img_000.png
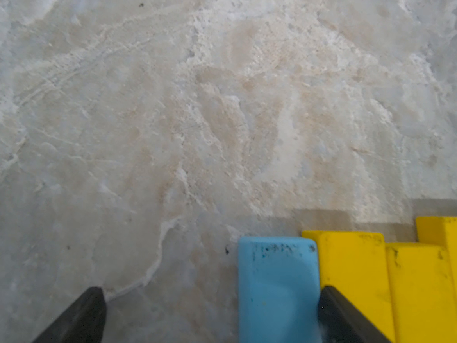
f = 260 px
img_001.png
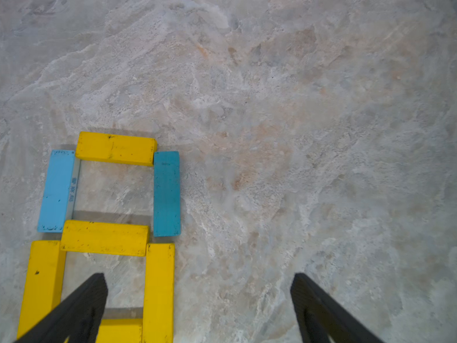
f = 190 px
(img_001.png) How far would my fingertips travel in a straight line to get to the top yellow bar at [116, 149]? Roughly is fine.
7 inches.
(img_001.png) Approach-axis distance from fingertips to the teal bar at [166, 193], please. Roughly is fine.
5 inches.
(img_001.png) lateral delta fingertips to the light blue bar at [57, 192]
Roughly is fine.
Left: 6 inches.
